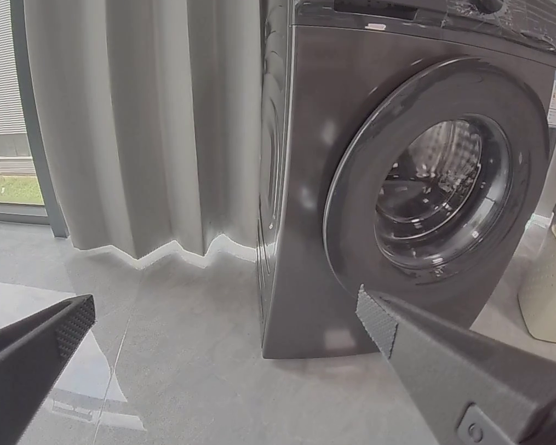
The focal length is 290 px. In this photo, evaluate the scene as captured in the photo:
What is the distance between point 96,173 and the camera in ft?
2.491

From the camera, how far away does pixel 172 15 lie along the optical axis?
0.540 metres

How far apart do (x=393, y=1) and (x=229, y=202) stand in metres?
0.740

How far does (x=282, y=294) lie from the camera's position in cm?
55.8

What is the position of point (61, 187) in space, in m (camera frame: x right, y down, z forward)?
(-0.674, -0.080, 0.729)

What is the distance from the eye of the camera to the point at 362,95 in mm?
364

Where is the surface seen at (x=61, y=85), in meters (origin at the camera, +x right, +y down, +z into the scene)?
(-0.595, -0.360, 0.577)

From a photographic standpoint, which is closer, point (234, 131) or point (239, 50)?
point (239, 50)

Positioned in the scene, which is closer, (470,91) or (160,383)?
(470,91)

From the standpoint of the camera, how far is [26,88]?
1.960 ft

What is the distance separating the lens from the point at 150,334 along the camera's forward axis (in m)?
0.715

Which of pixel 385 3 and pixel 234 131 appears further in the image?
pixel 234 131

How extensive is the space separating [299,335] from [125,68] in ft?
2.539

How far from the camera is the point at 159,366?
64.5 centimetres

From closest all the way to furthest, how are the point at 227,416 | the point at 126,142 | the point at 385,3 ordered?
the point at 385,3 → the point at 227,416 → the point at 126,142

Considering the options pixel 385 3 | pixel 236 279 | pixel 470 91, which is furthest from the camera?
pixel 236 279

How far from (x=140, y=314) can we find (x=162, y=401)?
0.269 metres

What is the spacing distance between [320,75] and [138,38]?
54.4 cm

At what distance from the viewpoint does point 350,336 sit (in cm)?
67.1

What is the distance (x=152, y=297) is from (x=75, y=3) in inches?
34.63

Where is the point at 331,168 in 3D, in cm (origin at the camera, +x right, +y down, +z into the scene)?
(8.1, -7.7, 42.1)

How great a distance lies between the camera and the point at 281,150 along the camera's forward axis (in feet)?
1.397

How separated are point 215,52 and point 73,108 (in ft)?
1.469
